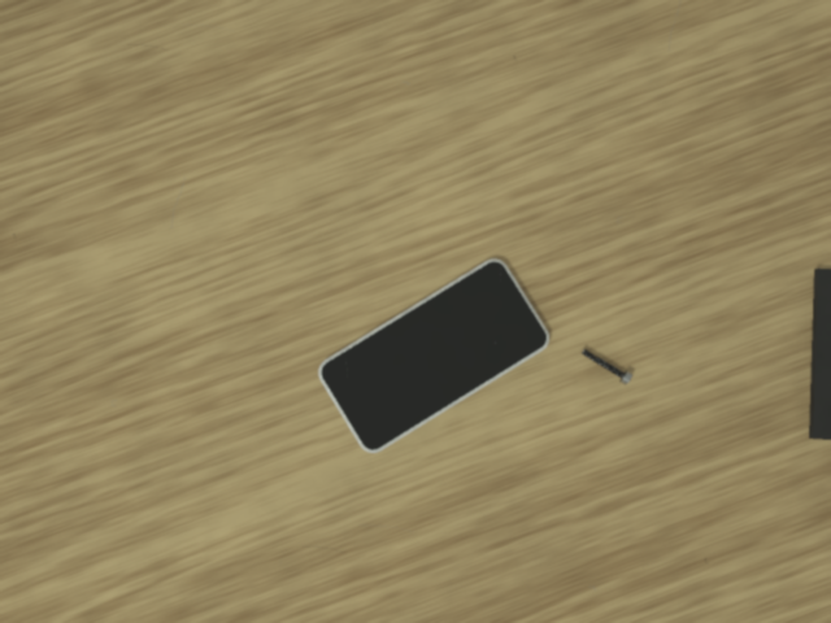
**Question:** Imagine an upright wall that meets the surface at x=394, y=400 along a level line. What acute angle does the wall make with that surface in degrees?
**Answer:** 90°

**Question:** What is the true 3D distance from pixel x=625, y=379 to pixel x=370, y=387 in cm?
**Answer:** 17 cm

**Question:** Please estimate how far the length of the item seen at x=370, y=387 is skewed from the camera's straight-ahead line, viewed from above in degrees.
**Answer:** 58°

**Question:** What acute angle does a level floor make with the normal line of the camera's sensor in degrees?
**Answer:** 86°

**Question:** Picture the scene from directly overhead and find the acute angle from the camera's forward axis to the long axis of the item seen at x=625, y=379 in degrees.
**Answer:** 58°

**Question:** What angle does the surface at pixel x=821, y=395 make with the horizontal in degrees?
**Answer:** 2°

